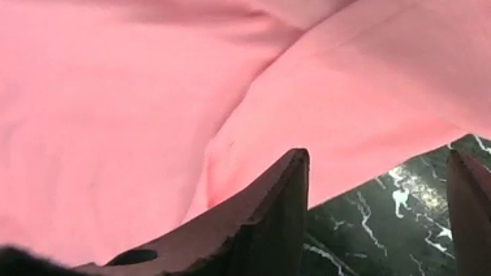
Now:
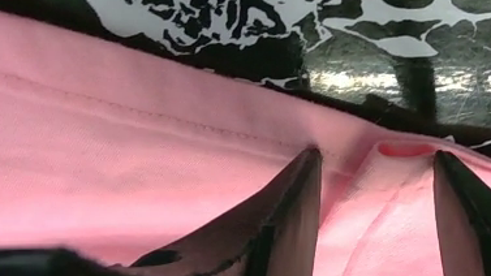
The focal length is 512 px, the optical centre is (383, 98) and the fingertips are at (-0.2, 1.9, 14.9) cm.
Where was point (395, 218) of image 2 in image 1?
out of view
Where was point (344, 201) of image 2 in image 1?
out of view
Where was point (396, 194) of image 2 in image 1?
out of view
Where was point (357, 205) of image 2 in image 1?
out of view
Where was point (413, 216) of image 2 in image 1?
[459, 9]
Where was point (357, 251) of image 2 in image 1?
[405, 9]
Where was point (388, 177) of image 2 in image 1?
out of view
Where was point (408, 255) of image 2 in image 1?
[435, 41]
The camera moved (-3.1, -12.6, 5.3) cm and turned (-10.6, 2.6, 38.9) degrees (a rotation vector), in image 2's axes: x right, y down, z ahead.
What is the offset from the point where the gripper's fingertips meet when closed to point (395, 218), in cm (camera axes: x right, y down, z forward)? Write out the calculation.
Match in image 1: out of view, so can't triangulate
Depth by eye ≈ 16.3 cm
Right of the camera = (x − centre x) × depth ÷ focal length = (395 − 383) × 16.3 ÷ 512 = 0.4 cm
Down from the camera = (y − centre y) × depth ÷ focal length = (218 − 98) × 16.3 ÷ 512 = 3.8 cm
Offset = (right, down, depth) − fingertips = (0.4, 3.8, 16.3) − (-0.2, 1.9, 14.9) = (0.6, 1.9, 1.4) cm
If I closed now, would that point be between the fingertips? no
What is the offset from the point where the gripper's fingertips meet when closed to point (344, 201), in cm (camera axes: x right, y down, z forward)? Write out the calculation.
Match in image 1: out of view, so can't triangulate
Depth by eye ≈ 15.5 cm
Right of the camera = (x − centre x) × depth ÷ focal length = (344 − 383) × 15.5 ÷ 512 = -1.2 cm
Down from the camera = (y − centre y) × depth ÷ focal length = (201 − 98) × 15.5 ÷ 512 = 3.1 cm
Offset = (right, down, depth) − fingertips = (-1.2, 3.1, 15.5) − (-0.2, 1.9, 14.9) = (-1.0, 1.2, 0.6) cm
If I closed now, would that point be between the fingertips? maybe
